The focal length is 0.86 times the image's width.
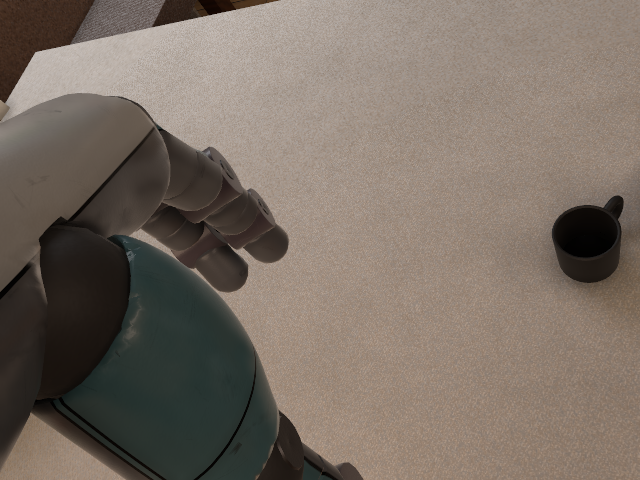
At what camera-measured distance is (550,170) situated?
0.81m

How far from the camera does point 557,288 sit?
28.48 inches

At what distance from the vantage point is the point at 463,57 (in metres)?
0.98

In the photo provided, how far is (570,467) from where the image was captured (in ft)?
2.05

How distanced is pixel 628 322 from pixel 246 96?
33.59 inches

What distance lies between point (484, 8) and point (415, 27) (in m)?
0.13

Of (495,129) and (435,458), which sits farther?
(495,129)

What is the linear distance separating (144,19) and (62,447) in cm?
157.4

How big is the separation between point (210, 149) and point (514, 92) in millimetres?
806

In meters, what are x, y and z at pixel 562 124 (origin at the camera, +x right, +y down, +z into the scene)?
(0.366, -0.174, 0.833)

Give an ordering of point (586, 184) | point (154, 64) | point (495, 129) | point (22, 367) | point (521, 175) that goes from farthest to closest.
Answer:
point (154, 64) → point (495, 129) → point (521, 175) → point (586, 184) → point (22, 367)

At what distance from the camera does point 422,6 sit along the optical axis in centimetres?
108.7

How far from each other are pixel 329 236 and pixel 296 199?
113 millimetres

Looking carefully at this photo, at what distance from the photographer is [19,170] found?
3.69 inches

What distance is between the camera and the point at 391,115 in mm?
989

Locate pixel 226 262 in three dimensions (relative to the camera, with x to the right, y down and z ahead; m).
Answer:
(-0.042, 0.010, 0.246)

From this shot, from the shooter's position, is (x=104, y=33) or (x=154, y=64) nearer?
(x=154, y=64)

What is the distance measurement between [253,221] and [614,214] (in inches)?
24.78

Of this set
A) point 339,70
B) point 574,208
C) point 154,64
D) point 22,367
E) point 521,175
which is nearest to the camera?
point 22,367

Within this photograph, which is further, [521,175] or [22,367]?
[521,175]

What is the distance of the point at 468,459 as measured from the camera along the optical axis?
2.211 ft

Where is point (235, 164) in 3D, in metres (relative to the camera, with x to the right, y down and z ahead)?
(-0.169, -0.151, 1.106)

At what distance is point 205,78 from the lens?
129.1 cm
